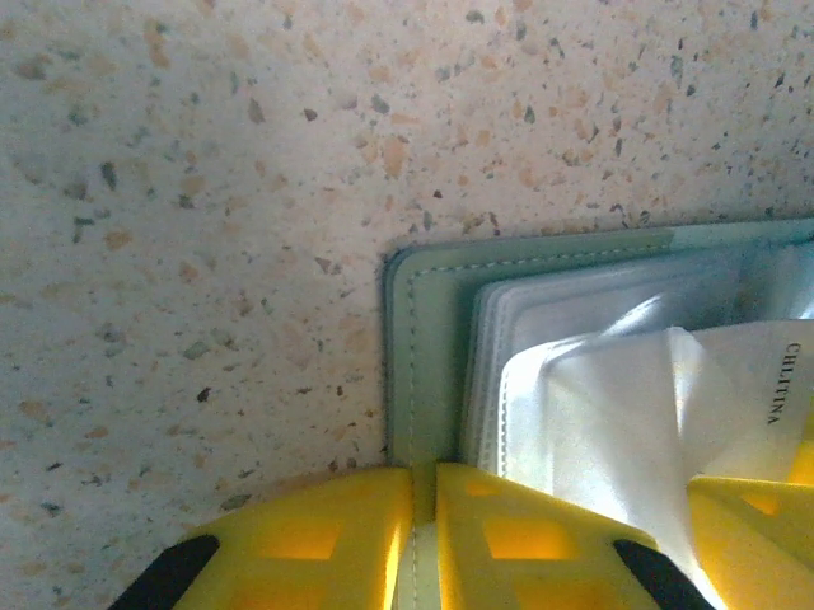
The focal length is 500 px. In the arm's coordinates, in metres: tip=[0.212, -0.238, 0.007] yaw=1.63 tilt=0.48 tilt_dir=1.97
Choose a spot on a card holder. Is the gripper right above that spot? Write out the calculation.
Card holder: at (426, 369)
Where the gripper would land: (413, 486)
Gap right in the image ≈ 0.001 m
Gap up in the image ≈ 0.025 m
Image right, in the arm's axes = (cos(yaw), sin(yaw)) = (cos(1.63), sin(1.63)) = (-0.059, 0.998)
Image up, in the arm's axes = (-sin(yaw), cos(yaw)) = (-0.998, -0.059)
Move = gap right × image right + gap up × image up = 0.001 × (-0.059, 0.998) + 0.025 × (-0.998, -0.059) = (-0.025, 0.000) m
Goal = tip + move = (0.212, -0.238) + (-0.025, 0.000) = (0.187, -0.238) m
Length of the move = √((-0.025)² + 0.000²) = 0.025 m
Lined up (within 0.02 m)? 0.025 ≥ 0.02, so no
